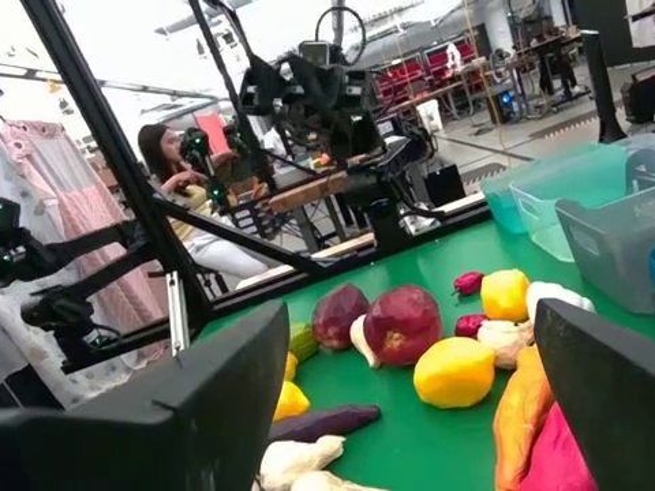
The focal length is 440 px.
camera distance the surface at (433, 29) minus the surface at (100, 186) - 2 ft
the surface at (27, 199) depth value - 11 ft
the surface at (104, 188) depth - 13 ft
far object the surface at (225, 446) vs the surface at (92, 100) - the surface at (92, 100)
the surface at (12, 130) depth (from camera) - 11 ft
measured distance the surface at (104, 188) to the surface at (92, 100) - 12 ft
